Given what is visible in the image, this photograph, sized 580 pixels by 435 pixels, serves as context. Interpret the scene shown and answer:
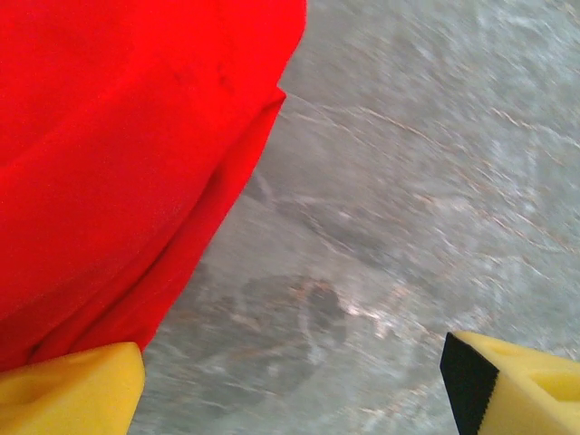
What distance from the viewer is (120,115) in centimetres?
7.9

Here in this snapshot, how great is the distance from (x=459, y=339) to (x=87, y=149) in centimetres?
9.5

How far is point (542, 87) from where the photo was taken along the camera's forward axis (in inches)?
5.89

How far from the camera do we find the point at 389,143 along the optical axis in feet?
0.405

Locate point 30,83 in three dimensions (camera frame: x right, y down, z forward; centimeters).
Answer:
(-5.7, -3.0, 7.9)

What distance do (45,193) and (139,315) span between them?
0.037 metres

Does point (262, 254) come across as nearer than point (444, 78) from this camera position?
Yes

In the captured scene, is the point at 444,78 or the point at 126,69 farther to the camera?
the point at 444,78

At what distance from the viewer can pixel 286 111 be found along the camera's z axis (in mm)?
111

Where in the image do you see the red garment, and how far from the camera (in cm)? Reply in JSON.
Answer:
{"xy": [119, 154], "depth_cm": 7.9}

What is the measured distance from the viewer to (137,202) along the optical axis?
81 millimetres

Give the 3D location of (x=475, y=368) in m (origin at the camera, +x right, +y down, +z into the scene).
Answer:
(0.042, 0.033, 0.078)

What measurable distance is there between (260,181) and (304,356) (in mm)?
57

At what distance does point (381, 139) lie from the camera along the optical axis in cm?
12.3

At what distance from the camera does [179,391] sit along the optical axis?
0.100 m

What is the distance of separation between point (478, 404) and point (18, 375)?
0.307 ft

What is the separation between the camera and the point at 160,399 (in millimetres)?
98

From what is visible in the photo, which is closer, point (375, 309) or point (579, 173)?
point (375, 309)
